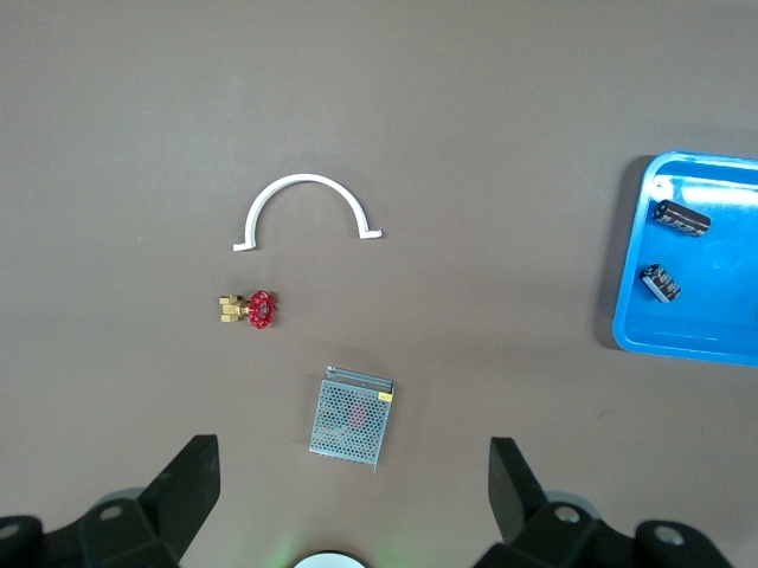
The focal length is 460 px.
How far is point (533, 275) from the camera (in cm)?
63.2
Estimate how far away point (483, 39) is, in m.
0.584
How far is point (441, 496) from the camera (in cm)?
69.3
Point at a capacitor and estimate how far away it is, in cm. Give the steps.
Position in the image: (680, 218)
Edges: (656, 207), (707, 230)
Apparent size = sqrt((707 - 656)**2 + (230 - 207)**2) = 56 px
Physical size ~ 6.9 cm
Distance = focal length * physical size / apparent size = 460 * 6.9 / 56 = 56.7 cm
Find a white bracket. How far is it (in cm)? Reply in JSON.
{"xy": [299, 178], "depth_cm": 60.8}
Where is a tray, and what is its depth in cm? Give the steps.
Position in the image: (708, 324)
Edges: (684, 358), (705, 156)
Apparent size = sqrt((705 - 684)**2 + (358 - 156)**2) = 203 px
Physical size ~ 26.3 cm
Distance = focal length * physical size / apparent size = 460 * 26.3 / 203 = 59.6 cm
